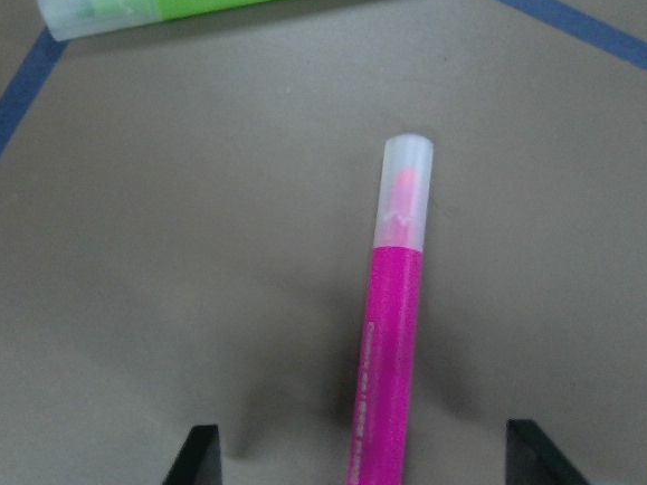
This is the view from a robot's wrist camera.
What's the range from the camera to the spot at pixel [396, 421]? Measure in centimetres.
Around 15.0 centimetres.
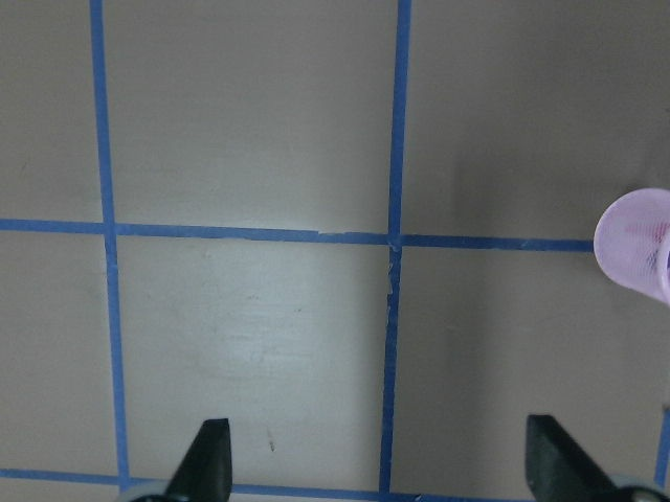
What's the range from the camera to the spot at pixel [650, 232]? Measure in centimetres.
Around 31.9 centimetres.
